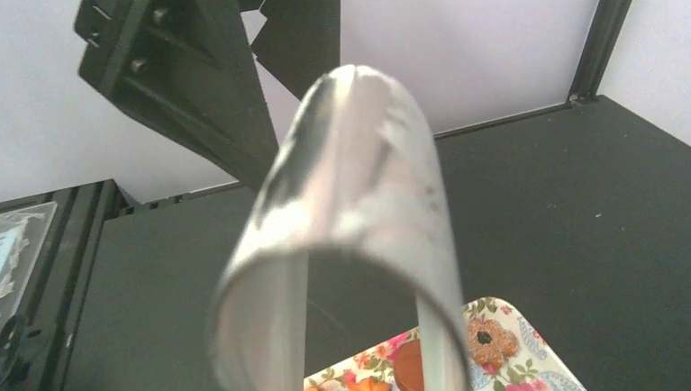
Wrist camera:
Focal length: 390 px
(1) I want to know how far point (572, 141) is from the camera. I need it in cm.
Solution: Approximately 50.2 cm.
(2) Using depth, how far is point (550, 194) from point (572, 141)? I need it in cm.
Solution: Approximately 11.9 cm.
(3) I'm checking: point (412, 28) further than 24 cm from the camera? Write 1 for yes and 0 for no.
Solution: 1
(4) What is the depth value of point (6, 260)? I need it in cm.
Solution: Approximately 41.6 cm.
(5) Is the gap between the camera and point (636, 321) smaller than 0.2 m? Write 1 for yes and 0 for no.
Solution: 0
